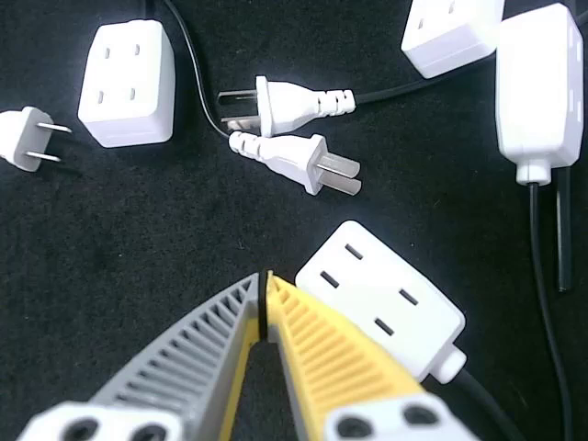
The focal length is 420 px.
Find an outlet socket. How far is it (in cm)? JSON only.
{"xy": [382, 309], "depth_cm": 13.0}
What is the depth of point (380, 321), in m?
0.129
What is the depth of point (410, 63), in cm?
17.4
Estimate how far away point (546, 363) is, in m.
0.141
